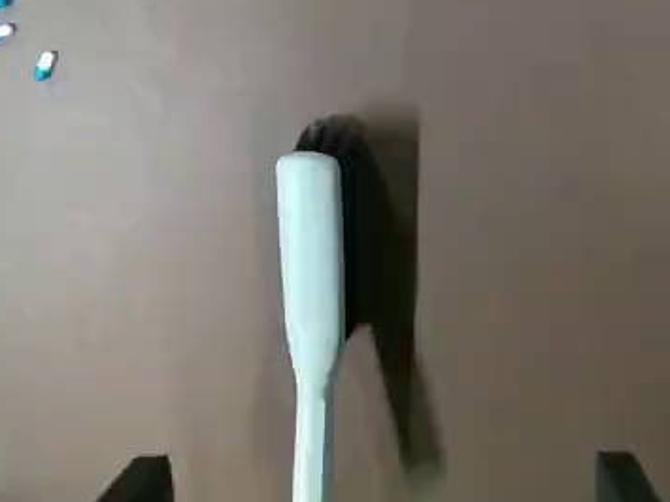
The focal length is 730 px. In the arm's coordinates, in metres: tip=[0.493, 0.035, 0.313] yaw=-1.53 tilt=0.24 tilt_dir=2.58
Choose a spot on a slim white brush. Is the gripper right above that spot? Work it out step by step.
Slim white brush: pixel (308, 174)
Where the gripper would land: (487, 138)
Error right in the picture ≈ -0.099 m
Error up in the picture ≈ -0.011 m
Picture right, in the arm's axes = (cos(yaw), sin(yaw)) = (cos(-1.53), sin(-1.53)) = (0.041, -0.999)
Picture up, in the arm's axes = (-sin(yaw), cos(yaw)) = (0.999, 0.041)
Move = error right · picture right + error up · picture up = -0.099 · (0.041, -0.999) + (-0.011) · (0.999, 0.041) = (-0.015, 0.098) m
Goal = tip + move = (0.493, 0.035) + (-0.015, 0.098) = (0.478, 0.133) m
Length of the move = √((-0.015)² + 0.098²) = 0.099 m
Lined up (within 0.02 m)? 0.099 ≥ 0.02, so no
